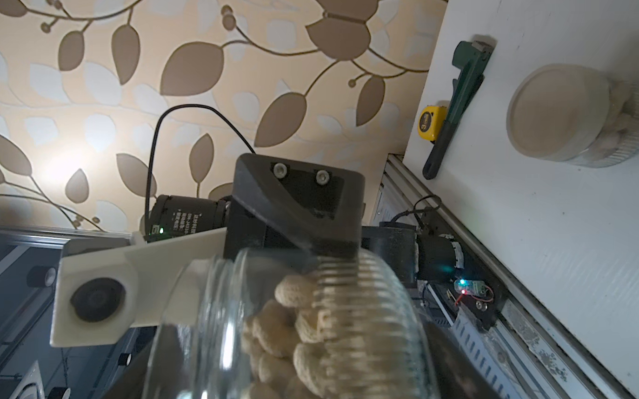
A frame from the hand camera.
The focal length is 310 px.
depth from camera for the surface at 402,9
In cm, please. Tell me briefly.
From where the picture was taken, the surface at 402,9 is about 62.0 centimeters away.
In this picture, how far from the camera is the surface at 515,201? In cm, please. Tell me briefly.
The surface at 515,201 sits 40.5 centimeters from the camera.
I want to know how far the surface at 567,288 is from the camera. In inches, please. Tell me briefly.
Relative to the camera, the surface at 567,288 sits at a depth of 13.5 inches.
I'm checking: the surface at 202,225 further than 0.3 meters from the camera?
no
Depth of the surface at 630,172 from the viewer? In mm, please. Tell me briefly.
The estimated depth of the surface at 630,172 from the camera is 292 millimeters.
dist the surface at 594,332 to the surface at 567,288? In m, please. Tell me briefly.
The distance of the surface at 594,332 from the surface at 567,288 is about 0.039 meters.
